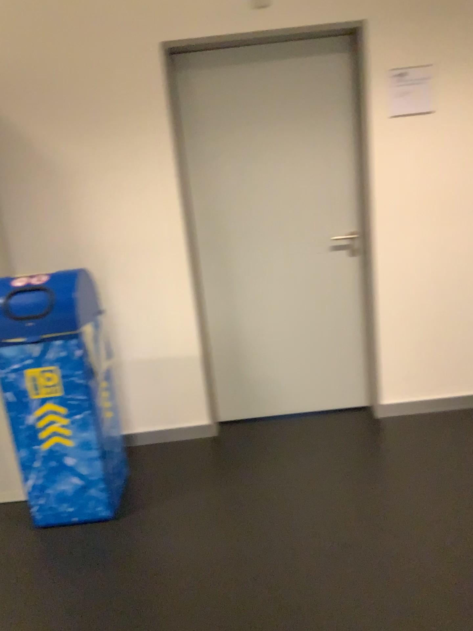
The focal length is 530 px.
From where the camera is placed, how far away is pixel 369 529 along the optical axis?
2.08m

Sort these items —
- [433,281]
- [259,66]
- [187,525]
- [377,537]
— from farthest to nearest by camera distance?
1. [433,281]
2. [259,66]
3. [187,525]
4. [377,537]

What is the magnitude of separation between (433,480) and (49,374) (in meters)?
1.72

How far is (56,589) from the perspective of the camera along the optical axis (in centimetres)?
196

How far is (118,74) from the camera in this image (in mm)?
2467

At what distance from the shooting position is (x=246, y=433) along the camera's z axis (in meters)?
2.95

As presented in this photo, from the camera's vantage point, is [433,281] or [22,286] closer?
[22,286]

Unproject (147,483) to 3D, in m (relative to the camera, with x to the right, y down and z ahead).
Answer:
(-0.42, 0.84, 2.55)

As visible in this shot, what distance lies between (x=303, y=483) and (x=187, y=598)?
0.79 metres

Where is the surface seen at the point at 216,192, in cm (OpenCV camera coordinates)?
(-10, -61, 275)

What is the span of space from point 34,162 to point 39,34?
1.87 ft

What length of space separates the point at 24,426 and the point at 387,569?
154 cm

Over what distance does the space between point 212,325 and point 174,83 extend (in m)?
1.25

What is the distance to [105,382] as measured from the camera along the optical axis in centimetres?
237

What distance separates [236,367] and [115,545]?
1.17 m

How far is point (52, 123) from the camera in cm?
252

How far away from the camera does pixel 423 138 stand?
101 inches

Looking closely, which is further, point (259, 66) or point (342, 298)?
point (342, 298)

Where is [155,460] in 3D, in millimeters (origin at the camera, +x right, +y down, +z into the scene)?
(-416, 790, 2746)

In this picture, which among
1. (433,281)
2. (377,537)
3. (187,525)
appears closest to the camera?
(377,537)

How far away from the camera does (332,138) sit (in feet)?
8.84

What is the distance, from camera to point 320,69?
260 cm

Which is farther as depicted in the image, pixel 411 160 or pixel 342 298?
pixel 342 298
